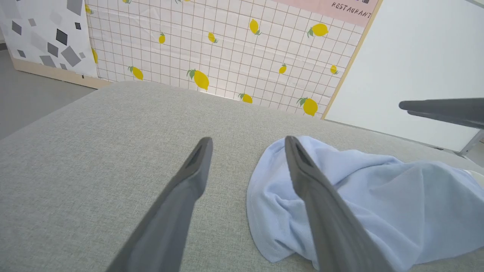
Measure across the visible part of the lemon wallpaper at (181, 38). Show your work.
Actual size ~ 125.9 cm
Edges: (87, 22), (345, 68)
Size in the image = sqrt((345 - 87)**2 + (68 - 22)**2) = 262 px
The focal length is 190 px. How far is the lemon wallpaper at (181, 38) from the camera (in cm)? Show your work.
Depth = focal length * actual size / size in the image = 190 * 125.9 / 262 = 91.3 cm
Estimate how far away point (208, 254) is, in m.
0.168
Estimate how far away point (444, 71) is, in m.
0.969
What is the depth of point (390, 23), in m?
0.880
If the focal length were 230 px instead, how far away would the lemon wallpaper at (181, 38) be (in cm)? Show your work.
Depth = focal length * actual size / size in the image = 230 * 125.9 / 262 = 110.5 cm
